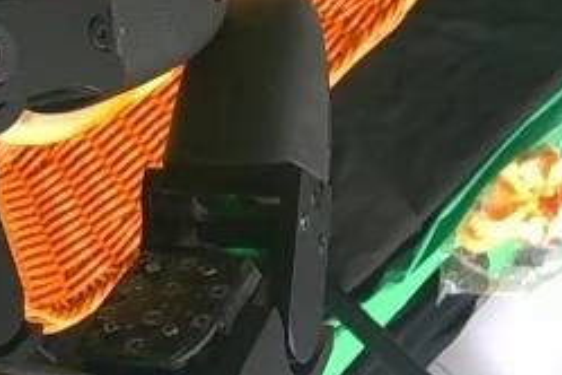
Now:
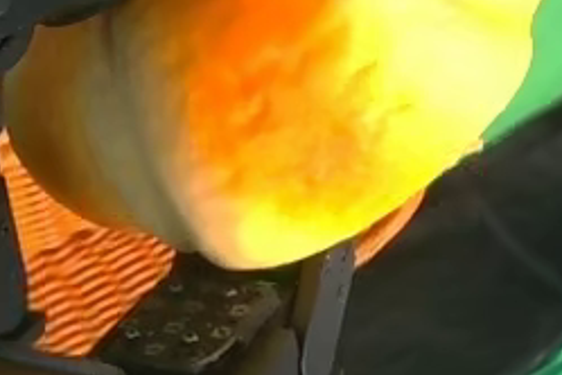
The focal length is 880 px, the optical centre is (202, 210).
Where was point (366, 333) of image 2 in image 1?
[425, 49]
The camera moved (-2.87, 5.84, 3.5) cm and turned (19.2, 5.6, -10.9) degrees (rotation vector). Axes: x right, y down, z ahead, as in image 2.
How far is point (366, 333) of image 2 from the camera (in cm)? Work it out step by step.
Match in image 1: (425, 49)
Lens distortion: small
Corrected for the turn = (425, 49) rotated by (-19.2, -5.6, 10.9) degrees = (333, 382)
Parallax in y = 382 − 333 = 49 px
Pixels from centre = 382 − 210 = 172 px
Depth = (focal length × move down − pixels from centre × move ahead) ÷ parallax = (880 × 5.84 − 172 × 3.5) ÷ 49 = (5139.2 − 602) ÷ 49 = 4537.2 ÷ 49 = 92.6 cm
